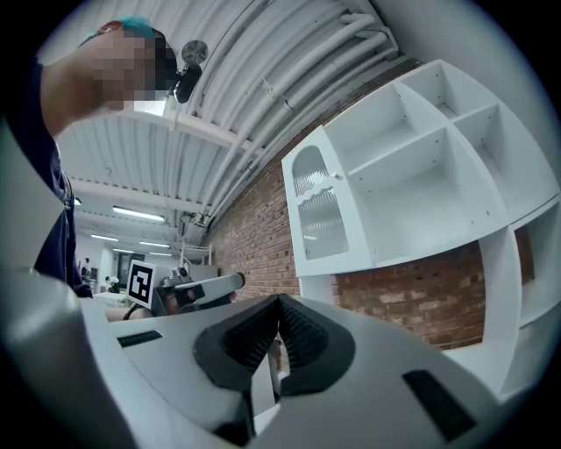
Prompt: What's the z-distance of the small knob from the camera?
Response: Approx. 0.429 m

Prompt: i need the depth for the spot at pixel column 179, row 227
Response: Approx. 3.078 m

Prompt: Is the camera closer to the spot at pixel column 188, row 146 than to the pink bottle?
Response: Not in this picture

